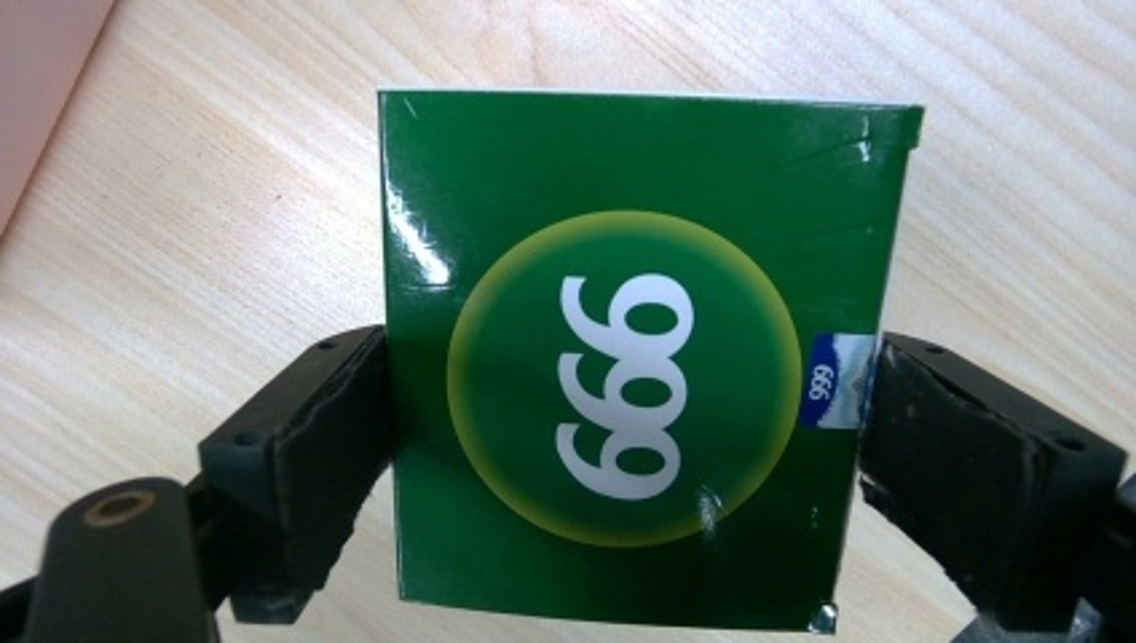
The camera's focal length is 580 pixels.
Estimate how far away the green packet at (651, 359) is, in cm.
8.5
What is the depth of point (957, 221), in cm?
15.1
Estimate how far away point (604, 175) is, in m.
0.078
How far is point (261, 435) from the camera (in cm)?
6.3
